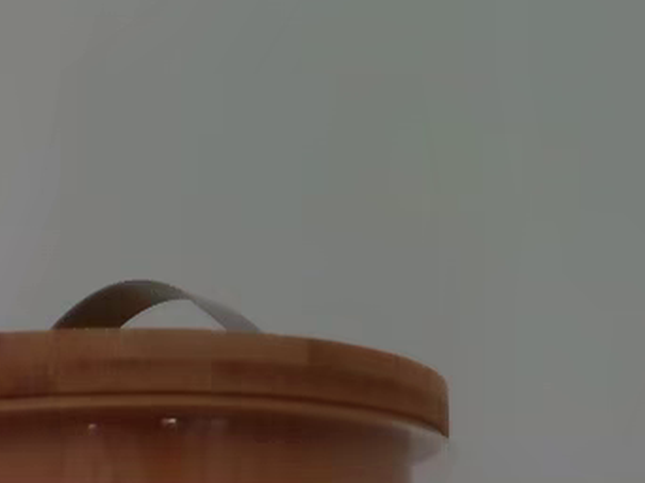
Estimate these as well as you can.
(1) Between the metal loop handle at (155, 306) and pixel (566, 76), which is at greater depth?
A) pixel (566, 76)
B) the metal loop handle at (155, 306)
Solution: A
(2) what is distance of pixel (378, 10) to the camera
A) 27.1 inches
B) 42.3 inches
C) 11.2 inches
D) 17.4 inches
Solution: D
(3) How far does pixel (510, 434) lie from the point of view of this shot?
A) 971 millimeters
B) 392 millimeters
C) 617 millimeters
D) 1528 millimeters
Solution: B
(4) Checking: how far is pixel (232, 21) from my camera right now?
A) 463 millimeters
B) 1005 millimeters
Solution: A
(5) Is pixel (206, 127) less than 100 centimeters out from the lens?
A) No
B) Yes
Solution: B
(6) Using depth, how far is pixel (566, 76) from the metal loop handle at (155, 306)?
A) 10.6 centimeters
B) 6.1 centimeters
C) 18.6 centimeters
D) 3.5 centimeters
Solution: C
